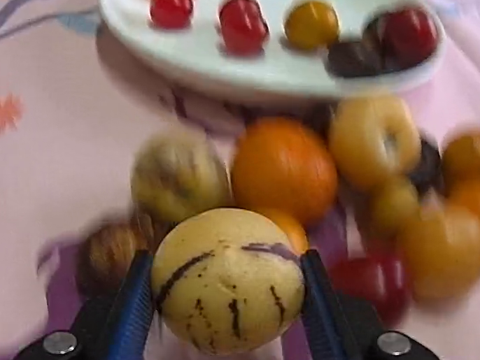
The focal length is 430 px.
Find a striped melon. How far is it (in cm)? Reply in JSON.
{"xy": [229, 279], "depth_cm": 9.9}
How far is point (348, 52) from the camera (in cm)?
26.1
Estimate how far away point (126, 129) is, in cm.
23.4
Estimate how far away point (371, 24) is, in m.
0.296
